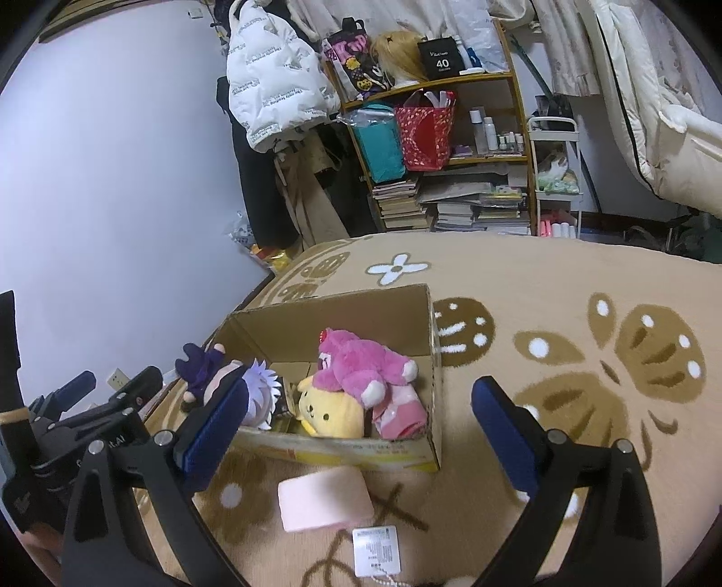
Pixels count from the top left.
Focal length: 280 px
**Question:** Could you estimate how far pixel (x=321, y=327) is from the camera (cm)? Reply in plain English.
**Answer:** Looks like 30.9 cm.

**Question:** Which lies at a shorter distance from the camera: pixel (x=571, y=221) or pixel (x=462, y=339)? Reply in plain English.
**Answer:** Pixel (x=462, y=339) is nearer the lens.

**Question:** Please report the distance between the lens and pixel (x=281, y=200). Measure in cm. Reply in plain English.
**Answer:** 110.1 cm, roughly.

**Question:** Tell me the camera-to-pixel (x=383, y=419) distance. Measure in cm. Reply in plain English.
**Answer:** It's about 22.6 cm away.

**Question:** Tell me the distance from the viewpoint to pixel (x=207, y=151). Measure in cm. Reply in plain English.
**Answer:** Maybe 102.2 cm.

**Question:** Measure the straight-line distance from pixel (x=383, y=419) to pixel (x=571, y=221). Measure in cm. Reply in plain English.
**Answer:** Roughly 120.0 cm in a straight line.

